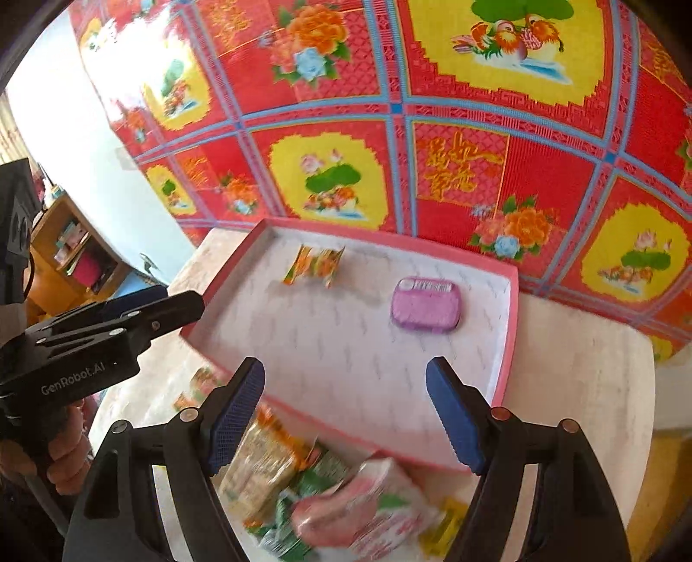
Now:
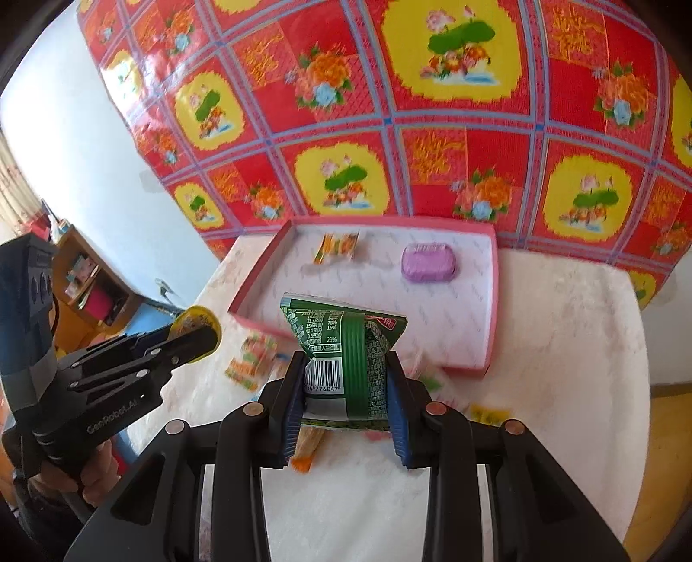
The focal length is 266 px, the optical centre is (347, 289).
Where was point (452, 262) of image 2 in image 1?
[456, 312]
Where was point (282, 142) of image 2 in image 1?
[254, 126]
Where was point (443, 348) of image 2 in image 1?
[425, 428]
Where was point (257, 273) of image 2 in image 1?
[218, 286]
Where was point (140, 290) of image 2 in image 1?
[128, 260]
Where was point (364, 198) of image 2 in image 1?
[355, 206]
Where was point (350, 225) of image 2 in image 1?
[336, 236]
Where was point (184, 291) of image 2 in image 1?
[167, 269]
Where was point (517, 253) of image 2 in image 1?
[536, 302]
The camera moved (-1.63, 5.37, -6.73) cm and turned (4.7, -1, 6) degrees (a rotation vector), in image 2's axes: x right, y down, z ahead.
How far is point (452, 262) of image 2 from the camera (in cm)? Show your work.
In image 1: (456, 312)
Lens distortion: too large to triangulate
Estimated depth ≈ 26.5 cm
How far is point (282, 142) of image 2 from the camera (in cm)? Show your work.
In image 1: (254, 126)
Lens distortion: too large to triangulate
Estimated depth ≈ 27.4 cm
